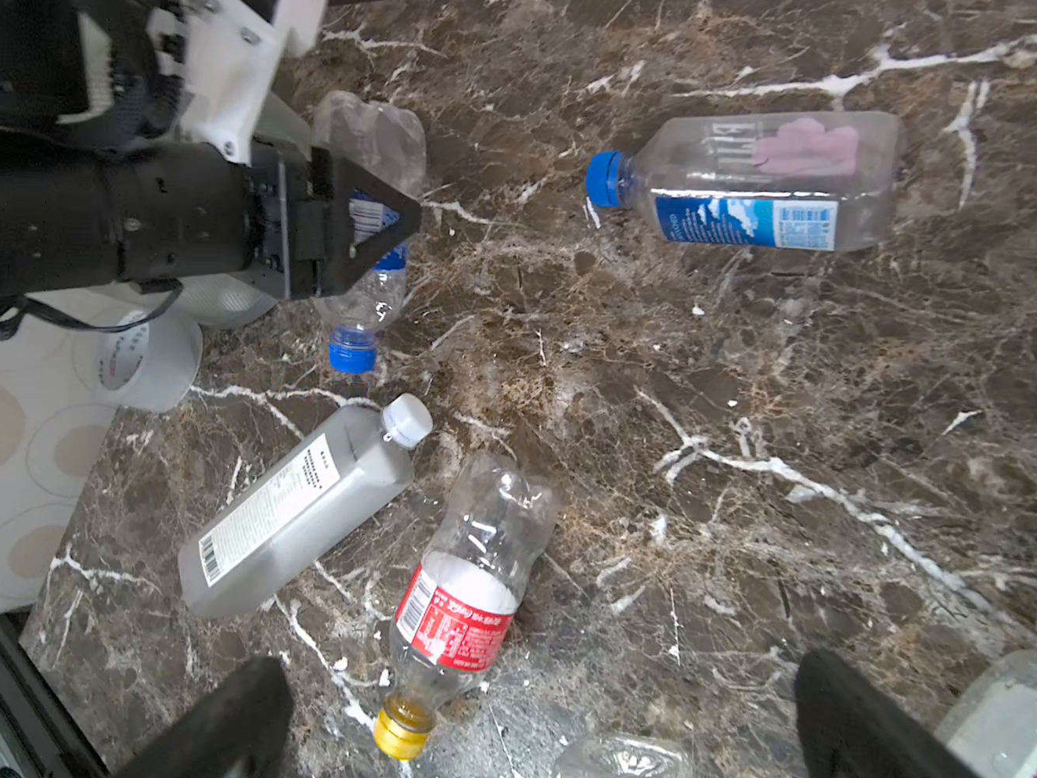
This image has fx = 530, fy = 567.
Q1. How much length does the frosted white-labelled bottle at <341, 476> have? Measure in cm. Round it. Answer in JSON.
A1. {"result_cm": 21}

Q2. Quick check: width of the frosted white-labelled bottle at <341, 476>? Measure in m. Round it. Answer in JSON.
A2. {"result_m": 0.06}

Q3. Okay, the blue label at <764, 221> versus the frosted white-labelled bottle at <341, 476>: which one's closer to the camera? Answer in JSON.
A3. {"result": "blue label"}

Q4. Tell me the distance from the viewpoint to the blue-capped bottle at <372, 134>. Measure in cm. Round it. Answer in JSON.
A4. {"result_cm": 30}

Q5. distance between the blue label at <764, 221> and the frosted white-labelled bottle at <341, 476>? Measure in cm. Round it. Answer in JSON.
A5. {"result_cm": 28}

